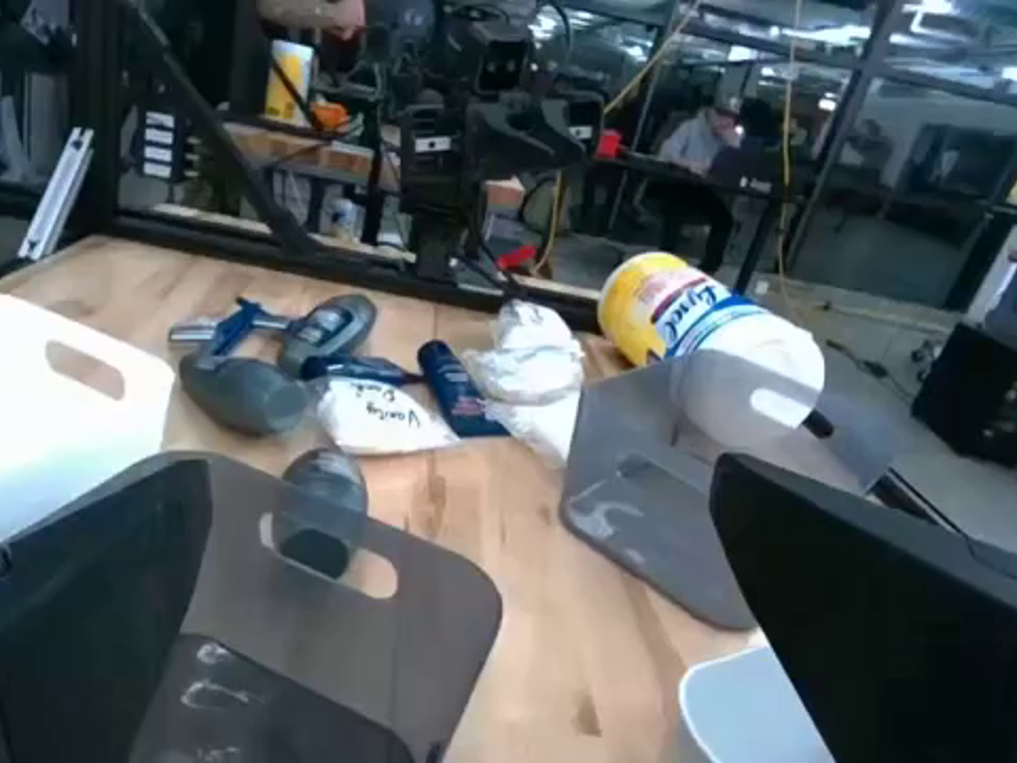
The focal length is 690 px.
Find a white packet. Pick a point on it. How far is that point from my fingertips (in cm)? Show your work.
Where the fingertips would meet: pixel (480, 494), depth ≈ 10.9 cm
White packet: pixel (378, 422), depth ≈ 43.3 cm
Ahead = object depth - fingertip depth = 43.3 - 10.9 = 32.4 cm
Right of the fingertips ≈ -3.3 cm
Down from the fingertips ≈ 1.0 cm
Straight-line distance = √(ahead² + right² + down²) = √(32.4² + (-3.3)² + 1.0²) = 32.6 cm
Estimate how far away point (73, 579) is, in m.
0.069
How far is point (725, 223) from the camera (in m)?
4.875
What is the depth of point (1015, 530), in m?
2.531
